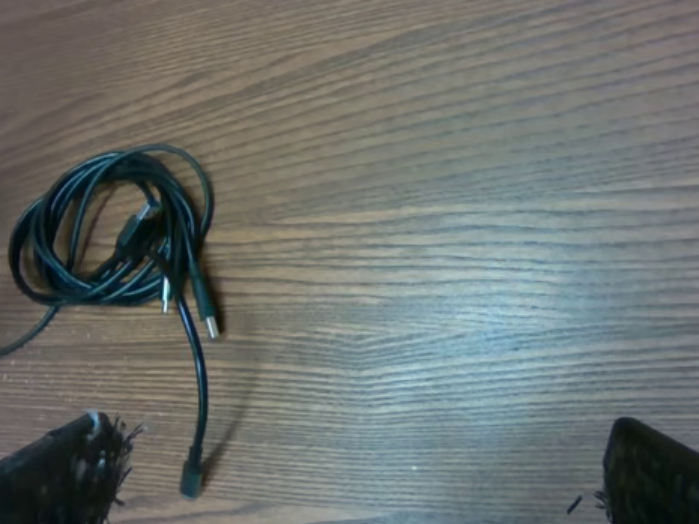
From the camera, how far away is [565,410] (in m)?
0.231

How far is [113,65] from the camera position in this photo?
386 mm

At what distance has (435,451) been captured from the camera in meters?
0.246

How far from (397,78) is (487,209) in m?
0.104

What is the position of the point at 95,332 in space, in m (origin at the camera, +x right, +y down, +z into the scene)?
(-0.169, 0.047, 0.331)

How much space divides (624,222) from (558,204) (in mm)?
33

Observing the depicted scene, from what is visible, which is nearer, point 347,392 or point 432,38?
point 347,392

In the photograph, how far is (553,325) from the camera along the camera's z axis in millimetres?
242

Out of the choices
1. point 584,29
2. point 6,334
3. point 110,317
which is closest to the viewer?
point 584,29

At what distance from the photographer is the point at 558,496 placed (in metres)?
0.224

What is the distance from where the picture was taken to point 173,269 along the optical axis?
0.302 metres

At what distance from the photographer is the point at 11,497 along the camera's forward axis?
0.066m

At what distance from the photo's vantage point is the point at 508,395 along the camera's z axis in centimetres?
24.1

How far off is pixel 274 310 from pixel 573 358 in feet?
0.546

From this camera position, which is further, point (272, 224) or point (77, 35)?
point (77, 35)

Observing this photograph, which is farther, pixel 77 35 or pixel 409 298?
pixel 77 35

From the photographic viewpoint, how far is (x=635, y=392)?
22.3 cm

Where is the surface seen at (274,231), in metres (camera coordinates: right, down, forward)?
(-0.046, -0.019, 0.305)

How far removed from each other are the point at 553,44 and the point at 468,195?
4.06 inches

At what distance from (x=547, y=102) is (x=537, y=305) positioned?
0.379ft

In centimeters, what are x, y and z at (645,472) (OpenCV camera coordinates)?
(5.0, 3.6, 8.0)

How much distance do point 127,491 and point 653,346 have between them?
0.996ft

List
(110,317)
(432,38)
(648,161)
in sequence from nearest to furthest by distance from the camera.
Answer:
(648,161), (432,38), (110,317)
